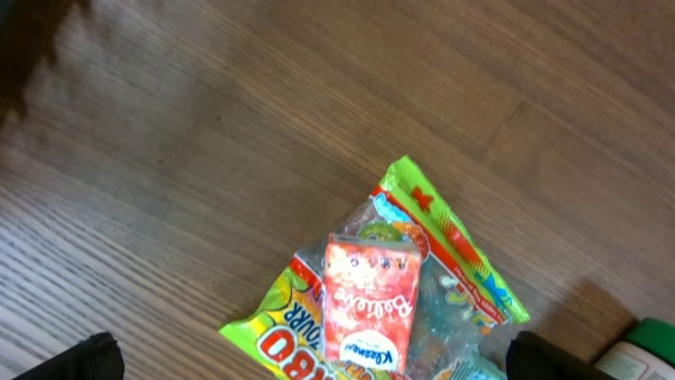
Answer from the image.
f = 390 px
[INFO] required vertical gripper shift to the green-lidded jar at column 649, row 361, wrist frame: 0.124 m down
[INFO] remaining end effector advance to the green lid at column 670, row 343: 0.120 m
[INFO] axial distance tip to the green-lidded jar at column 649, row 361: 0.115 m
[INFO] the green-lidded jar at column 649, row 361 horizontal side vs hand: Right
